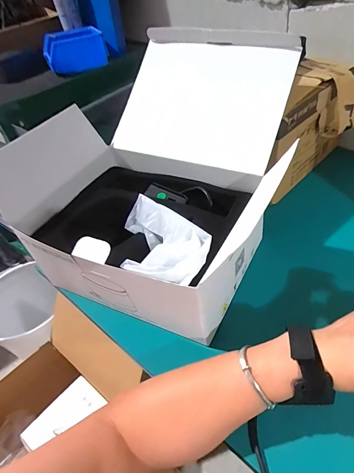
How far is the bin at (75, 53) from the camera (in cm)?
77.2
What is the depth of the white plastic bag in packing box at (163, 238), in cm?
39.1
